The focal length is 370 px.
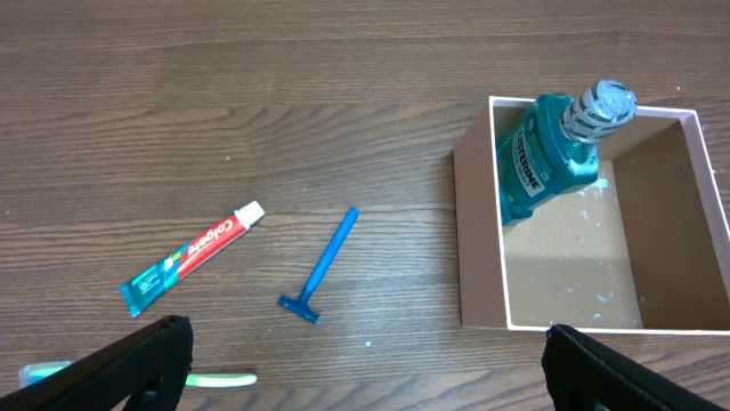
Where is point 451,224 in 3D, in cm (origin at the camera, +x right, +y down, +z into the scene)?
(8.7, 1.8, 38.2)

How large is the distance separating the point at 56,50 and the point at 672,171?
0.648m

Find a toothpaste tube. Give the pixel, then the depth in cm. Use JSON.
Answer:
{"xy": [192, 259], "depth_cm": 33.8}

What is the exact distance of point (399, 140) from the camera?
0.406 metres

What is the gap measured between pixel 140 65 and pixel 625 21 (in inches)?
23.69

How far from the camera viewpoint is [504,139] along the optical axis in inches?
13.93

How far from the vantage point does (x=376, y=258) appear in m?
0.366

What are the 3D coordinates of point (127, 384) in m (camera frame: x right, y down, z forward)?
(-0.046, 0.034, 0.071)

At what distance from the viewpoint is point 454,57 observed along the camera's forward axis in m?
0.444

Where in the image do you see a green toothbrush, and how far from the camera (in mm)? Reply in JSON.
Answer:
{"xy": [219, 380], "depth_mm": 315}

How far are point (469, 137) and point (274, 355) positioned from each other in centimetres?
27.0

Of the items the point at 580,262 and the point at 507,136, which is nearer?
the point at 507,136

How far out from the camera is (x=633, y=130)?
0.350 m

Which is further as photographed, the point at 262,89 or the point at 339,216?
the point at 262,89

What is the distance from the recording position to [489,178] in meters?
0.296

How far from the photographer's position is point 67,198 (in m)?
0.362

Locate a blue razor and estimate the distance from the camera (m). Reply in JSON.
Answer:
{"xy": [322, 268], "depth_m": 0.345}

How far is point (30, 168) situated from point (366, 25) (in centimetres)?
39.3

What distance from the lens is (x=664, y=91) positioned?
45.0 centimetres

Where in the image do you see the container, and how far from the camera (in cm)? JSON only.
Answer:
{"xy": [479, 244], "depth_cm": 31.2}

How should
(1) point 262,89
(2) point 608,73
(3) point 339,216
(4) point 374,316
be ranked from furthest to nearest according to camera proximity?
(2) point 608,73
(1) point 262,89
(3) point 339,216
(4) point 374,316
